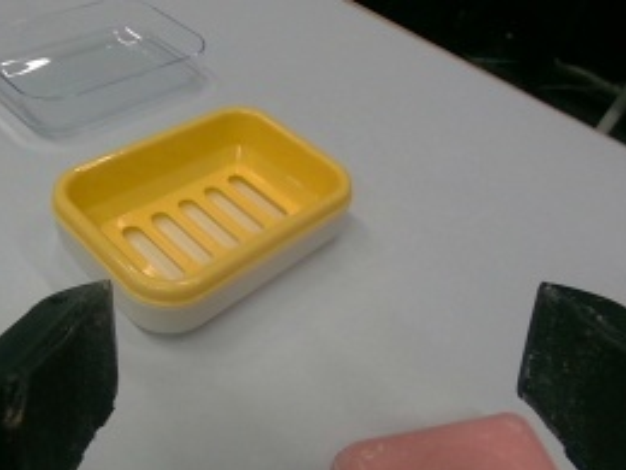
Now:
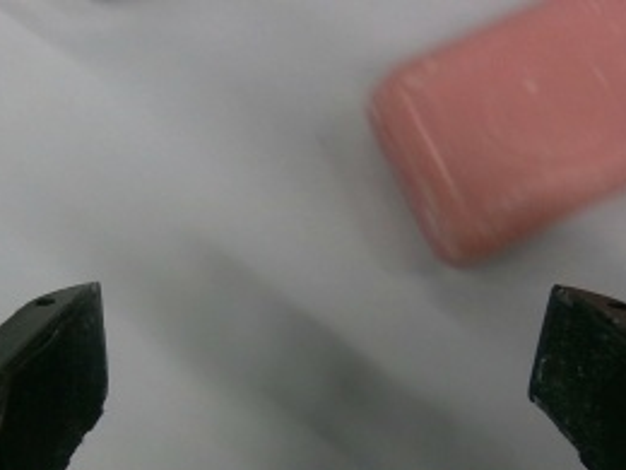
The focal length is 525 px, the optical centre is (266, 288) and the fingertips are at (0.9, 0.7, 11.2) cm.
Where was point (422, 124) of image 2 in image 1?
out of view
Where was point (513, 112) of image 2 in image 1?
out of view
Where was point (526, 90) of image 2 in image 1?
out of view
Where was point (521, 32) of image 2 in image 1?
[441, 440]
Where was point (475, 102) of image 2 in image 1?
out of view
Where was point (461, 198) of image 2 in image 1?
out of view
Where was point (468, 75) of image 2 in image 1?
[405, 460]
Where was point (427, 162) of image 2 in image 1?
out of view
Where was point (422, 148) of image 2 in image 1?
out of view
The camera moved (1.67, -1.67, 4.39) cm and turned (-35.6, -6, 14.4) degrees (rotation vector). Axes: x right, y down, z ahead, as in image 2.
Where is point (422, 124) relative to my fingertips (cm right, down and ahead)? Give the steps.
Match in image 1: out of view, so can't triangulate
Depth by eye ≈ 12.6 cm
Right of the camera = (x − centre x) × depth / focal length = (422 − 266) × 12.6 / 525 = 3.7 cm
Down from the camera = (y − centre y) × depth / focal length = (124 − 288) × 12.6 / 525 = -3.9 cm
Offset = (right, down, depth) − fingertips = (3.7, -3.9, 12.6) − (0.9, 0.7, 11.2) = (2.8, -4.6, 1.4) cm
Between the fingers? no
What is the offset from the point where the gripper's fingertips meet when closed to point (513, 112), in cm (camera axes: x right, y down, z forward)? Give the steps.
Match in image 1: out of view, so can't triangulate
Depth by eye ≈ 12.4 cm
Right of the camera = (x − centre x) × depth / focal length = (513 − 266) × 12.4 / 525 = 5.8 cm
Down from the camera = (y − centre y) × depth / focal length = (112 − 288) × 12.4 / 525 = -4.2 cm
Offset = (right, down, depth) − fingertips = (5.8, -4.2, 12.4) − (0.9, 0.7, 11.2) = (4.9, -4.9, 1.2) cm
Between the fingers? no
